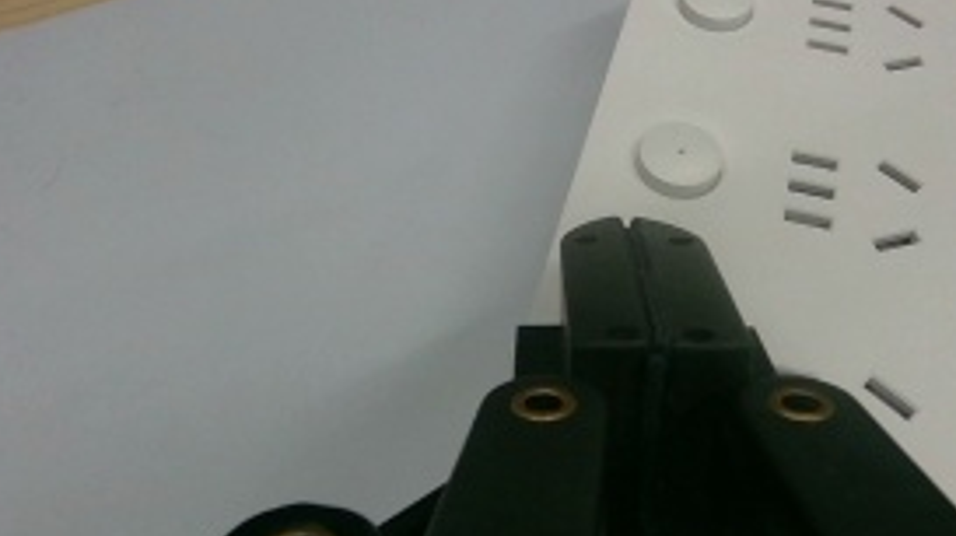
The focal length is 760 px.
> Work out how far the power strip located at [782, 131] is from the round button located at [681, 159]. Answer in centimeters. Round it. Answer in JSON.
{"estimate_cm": 2}
